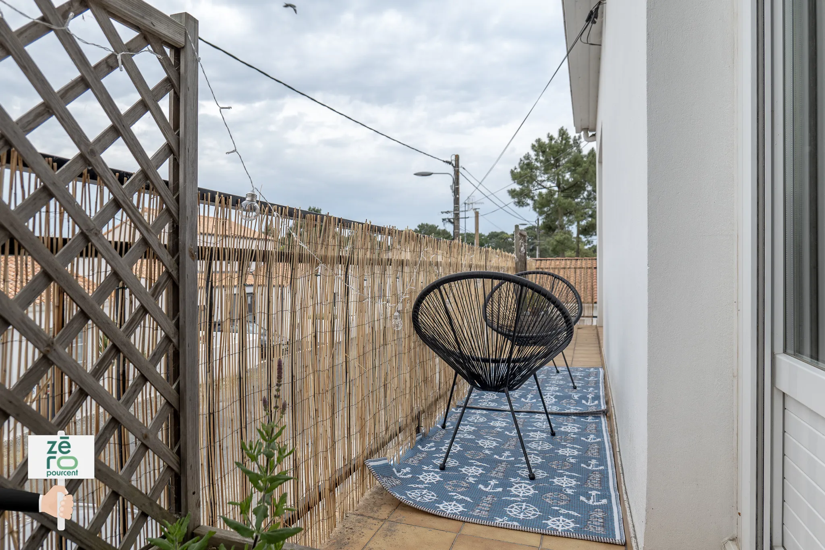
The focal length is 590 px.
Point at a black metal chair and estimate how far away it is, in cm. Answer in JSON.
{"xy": [487, 345], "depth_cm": 302.0}
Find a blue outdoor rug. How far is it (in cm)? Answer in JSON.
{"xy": [505, 471], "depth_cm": 282.1}
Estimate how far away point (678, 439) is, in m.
1.848
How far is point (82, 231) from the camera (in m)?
1.439
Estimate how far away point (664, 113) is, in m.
1.850
